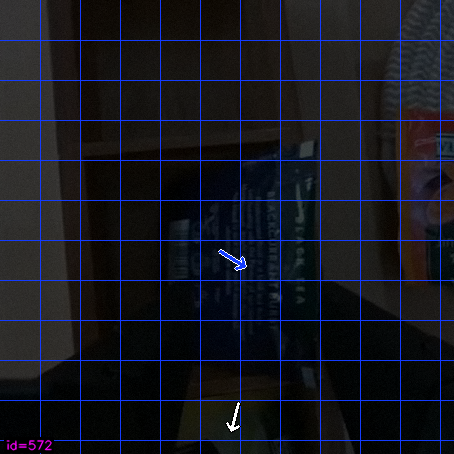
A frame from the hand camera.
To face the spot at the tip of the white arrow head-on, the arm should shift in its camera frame down.
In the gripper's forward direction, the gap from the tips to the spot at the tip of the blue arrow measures 0.7 in.
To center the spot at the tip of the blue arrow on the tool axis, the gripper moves 0.2 in left and 0.1 in up.
